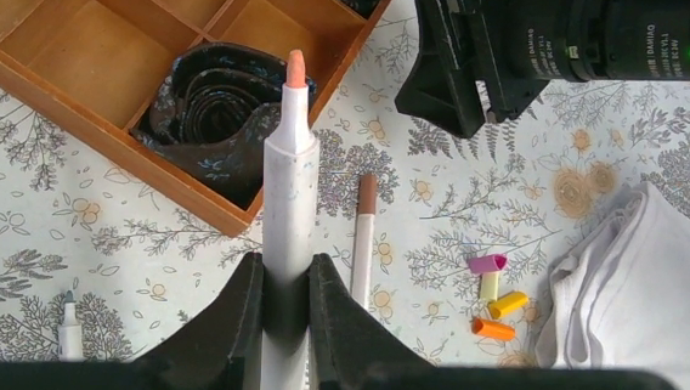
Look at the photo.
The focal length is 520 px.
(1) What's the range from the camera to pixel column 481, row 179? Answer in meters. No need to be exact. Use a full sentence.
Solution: Seen from the camera, pixel column 481, row 179 lies at a depth of 0.44 m.
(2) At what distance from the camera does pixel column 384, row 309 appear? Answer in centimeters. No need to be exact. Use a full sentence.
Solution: Along the camera's viewing axis, pixel column 384, row 309 is 38 cm out.
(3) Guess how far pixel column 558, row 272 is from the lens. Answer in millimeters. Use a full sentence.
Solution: In camera coordinates, pixel column 558, row 272 has a depth of 443 mm.
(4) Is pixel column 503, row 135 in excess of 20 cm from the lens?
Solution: yes
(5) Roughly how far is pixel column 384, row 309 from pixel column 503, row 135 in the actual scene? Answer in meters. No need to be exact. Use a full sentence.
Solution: The distance of pixel column 384, row 309 from pixel column 503, row 135 is about 0.19 m.
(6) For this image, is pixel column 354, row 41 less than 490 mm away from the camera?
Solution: yes
